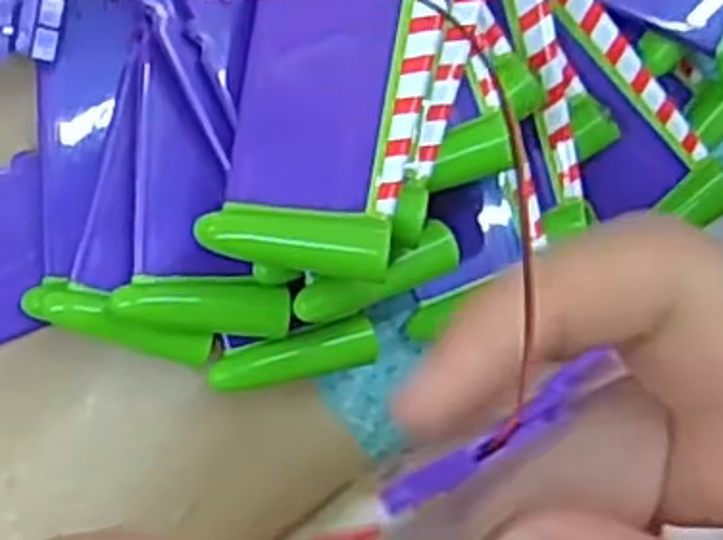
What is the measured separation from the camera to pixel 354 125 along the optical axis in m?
0.221

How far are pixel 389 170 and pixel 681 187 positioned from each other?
3.26 inches

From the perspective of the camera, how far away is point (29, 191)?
0.828 feet

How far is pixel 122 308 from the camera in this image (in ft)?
0.763

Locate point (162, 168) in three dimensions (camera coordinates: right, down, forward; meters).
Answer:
(-0.043, -0.022, 0.236)

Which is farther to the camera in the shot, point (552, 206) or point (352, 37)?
point (552, 206)

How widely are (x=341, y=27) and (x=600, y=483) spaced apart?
109 millimetres

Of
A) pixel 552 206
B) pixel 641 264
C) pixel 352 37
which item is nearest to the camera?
pixel 641 264

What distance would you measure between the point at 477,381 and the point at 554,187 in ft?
0.390

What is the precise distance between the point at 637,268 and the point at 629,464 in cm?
3.3

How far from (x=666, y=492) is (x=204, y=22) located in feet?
0.433

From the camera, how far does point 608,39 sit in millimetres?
258

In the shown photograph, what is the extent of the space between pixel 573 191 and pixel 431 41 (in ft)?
0.172

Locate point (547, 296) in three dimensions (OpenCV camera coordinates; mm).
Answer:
(24, 3, 146)

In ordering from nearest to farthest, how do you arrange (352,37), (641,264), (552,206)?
(641,264) → (352,37) → (552,206)

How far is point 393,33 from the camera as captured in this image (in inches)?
8.85

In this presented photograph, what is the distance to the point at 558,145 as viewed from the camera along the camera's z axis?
25.3cm

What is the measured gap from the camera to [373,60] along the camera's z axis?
0.736ft

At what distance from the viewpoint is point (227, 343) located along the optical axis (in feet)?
0.805

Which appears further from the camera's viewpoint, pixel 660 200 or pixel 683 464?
pixel 660 200

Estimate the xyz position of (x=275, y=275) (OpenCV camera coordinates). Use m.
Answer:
(-0.018, 0.001, 0.233)

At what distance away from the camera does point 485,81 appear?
0.237 m

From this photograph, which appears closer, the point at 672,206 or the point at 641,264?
the point at 641,264
